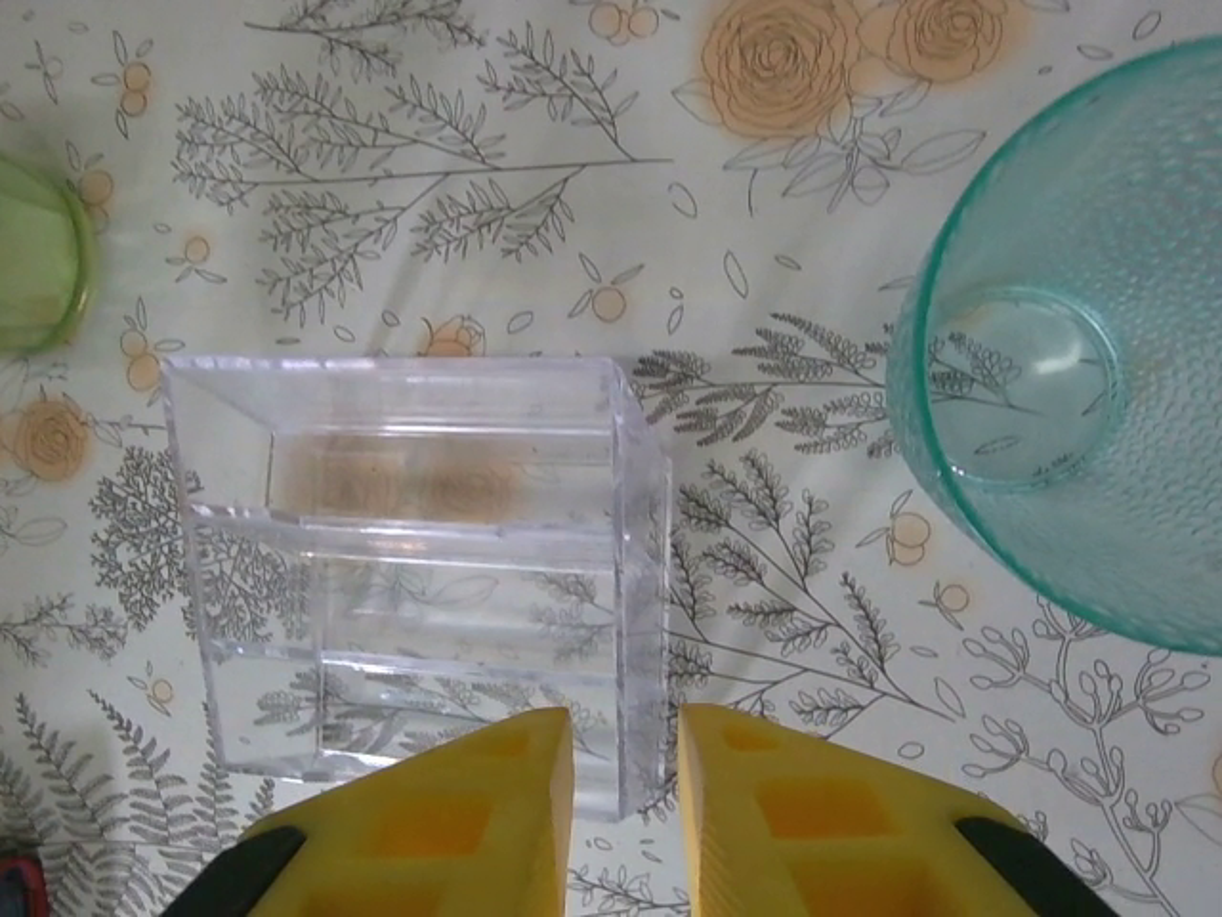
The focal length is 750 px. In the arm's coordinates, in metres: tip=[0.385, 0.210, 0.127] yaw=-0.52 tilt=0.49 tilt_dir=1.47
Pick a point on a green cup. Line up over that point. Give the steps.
Green cup: at (48, 256)
Spot straight below the gripper: (708, 592)
Gap right in the image ≈ -0.190 m
Gap up in the image ≈ 0.100 m
Image right, in the arm's axes = (cos(yaw), sin(yaw)) = (cos(-0.52), sin(-0.52)) = (0.868, -0.497)
Image up, in the arm's axes = (-sin(yaw), cos(yaw)) = (0.497, 0.868)
Move = gap right × image right + gap up × image up = -0.190 × (0.868, -0.497) + 0.100 × (0.497, 0.868) = (-0.115, 0.181) m
New position = tip + move = (0.385, 0.210) + (-0.115, 0.181) = (0.270, 0.391) m
Distance to move = √((-0.115)² + 0.181²) = 0.214 m
Lined up before moving (within 0.02 m)? 0.214 ≥ 0.02, so no
